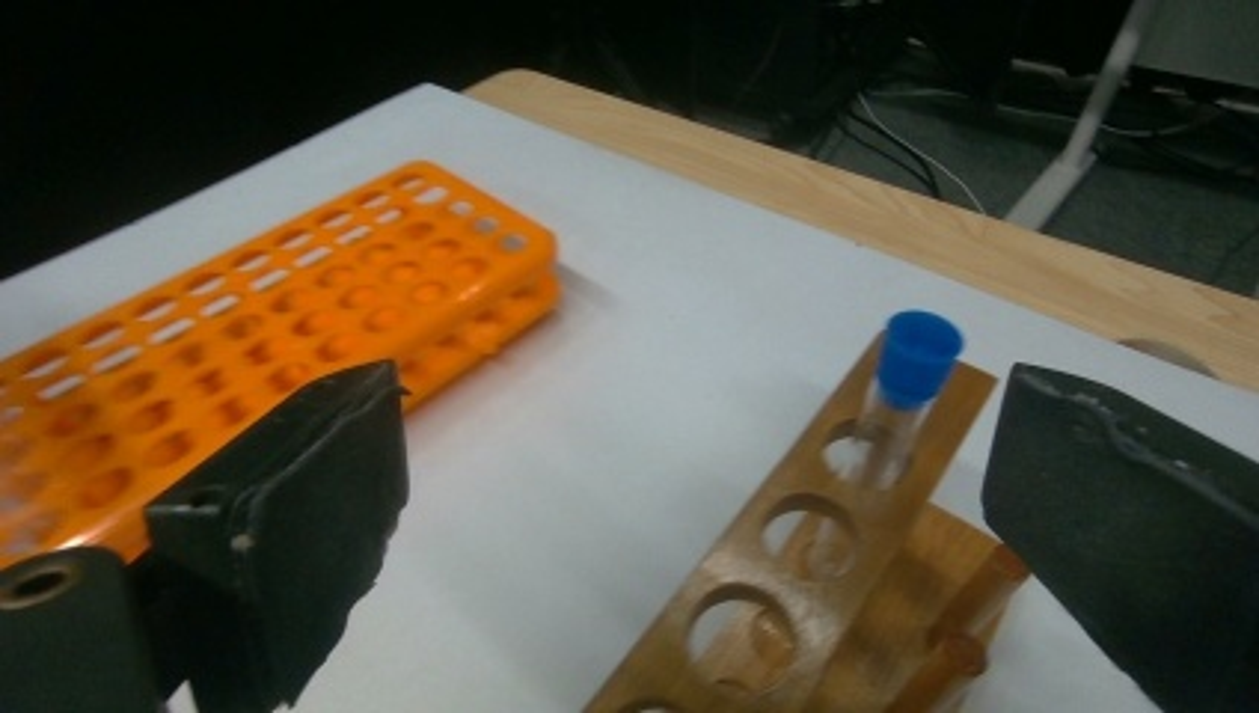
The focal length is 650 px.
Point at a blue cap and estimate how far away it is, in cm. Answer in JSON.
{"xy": [924, 337], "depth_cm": 14.1}
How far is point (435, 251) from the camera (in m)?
0.31
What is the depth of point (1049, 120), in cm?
166.8
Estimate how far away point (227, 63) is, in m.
0.86
